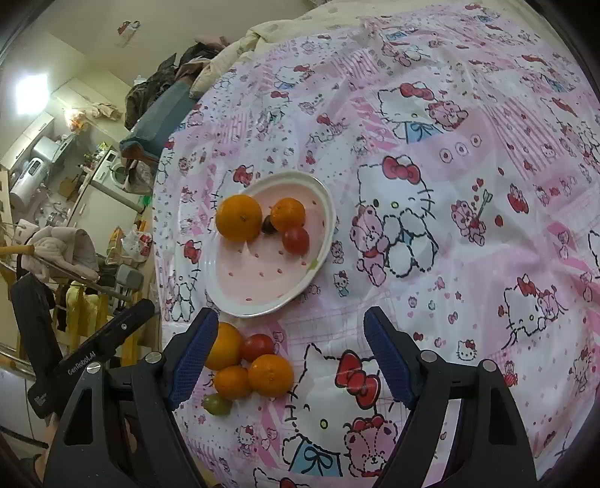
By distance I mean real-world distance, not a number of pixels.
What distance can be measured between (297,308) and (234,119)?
0.46 m

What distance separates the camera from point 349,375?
173mm

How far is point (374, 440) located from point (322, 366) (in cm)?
8.7

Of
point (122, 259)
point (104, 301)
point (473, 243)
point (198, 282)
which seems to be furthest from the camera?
point (122, 259)

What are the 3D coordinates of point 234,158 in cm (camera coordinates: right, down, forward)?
(-10.9, -17.7, 41.7)

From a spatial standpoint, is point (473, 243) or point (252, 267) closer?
point (473, 243)

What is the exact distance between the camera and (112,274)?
5.631ft

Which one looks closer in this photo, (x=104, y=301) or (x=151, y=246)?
(x=104, y=301)

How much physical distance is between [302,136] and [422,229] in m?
0.24

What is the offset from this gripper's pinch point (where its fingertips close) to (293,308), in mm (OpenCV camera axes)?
(2, 25, 108)

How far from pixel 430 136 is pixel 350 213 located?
13.9 centimetres

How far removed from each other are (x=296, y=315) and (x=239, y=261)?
12.2 centimetres

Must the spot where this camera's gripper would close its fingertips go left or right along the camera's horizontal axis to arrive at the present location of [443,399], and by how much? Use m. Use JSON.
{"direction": "right", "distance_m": 0.046}

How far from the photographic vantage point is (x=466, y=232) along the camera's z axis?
16.9 centimetres

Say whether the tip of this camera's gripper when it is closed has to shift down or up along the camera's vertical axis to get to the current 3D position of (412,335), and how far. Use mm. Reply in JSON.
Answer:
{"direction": "down", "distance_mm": 32}

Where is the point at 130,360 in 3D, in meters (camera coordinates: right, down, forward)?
(-0.992, 0.686, 1.056)

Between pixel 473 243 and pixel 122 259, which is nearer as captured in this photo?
pixel 473 243

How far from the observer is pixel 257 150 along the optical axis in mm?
392

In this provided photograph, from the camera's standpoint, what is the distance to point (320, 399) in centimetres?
17.3

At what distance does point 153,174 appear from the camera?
0.73 meters

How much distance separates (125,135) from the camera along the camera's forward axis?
213.9cm

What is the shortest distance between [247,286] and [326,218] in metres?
0.13

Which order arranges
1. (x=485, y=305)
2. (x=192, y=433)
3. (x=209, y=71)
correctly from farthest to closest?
(x=209, y=71) → (x=192, y=433) → (x=485, y=305)

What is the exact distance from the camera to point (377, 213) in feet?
0.70

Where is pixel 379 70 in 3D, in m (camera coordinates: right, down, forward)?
(0.156, -0.317, 0.295)

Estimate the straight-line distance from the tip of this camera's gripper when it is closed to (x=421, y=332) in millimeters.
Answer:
108

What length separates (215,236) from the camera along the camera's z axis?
33.1 cm
